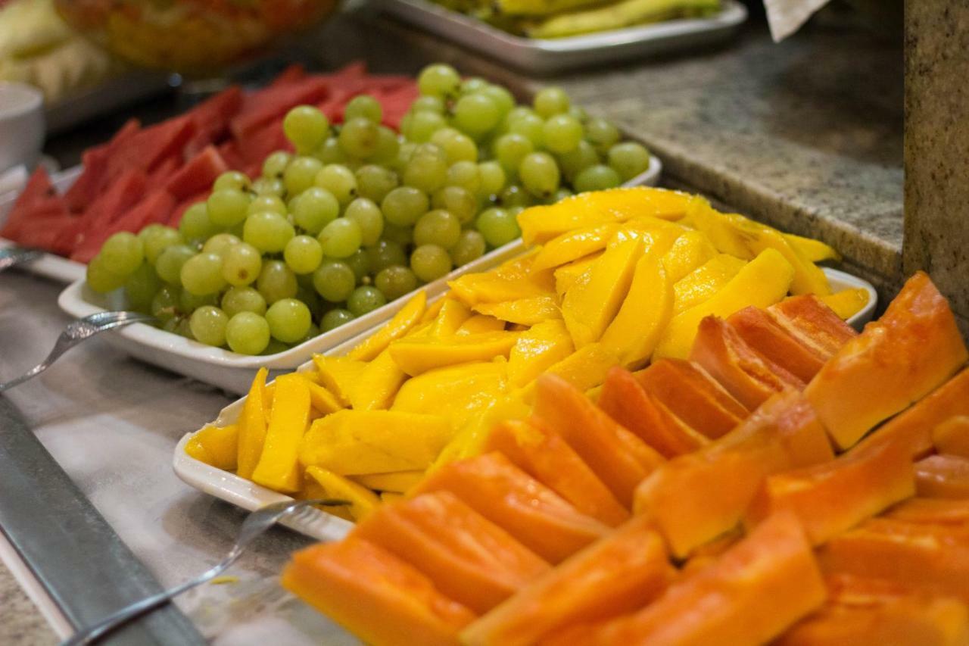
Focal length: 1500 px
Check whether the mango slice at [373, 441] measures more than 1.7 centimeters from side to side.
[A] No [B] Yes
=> [B] Yes
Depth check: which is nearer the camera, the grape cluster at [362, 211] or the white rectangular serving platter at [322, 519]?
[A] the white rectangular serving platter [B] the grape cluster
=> [A] the white rectangular serving platter
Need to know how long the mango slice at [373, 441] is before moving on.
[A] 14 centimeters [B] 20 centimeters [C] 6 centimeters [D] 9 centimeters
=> [D] 9 centimeters
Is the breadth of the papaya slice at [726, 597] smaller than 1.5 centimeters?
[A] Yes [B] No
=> [B] No
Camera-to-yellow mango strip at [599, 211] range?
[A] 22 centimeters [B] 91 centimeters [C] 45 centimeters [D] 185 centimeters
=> [B] 91 centimeters
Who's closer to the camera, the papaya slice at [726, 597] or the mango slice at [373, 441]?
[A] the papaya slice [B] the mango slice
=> [A] the papaya slice
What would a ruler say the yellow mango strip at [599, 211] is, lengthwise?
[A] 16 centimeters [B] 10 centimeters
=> [B] 10 centimeters
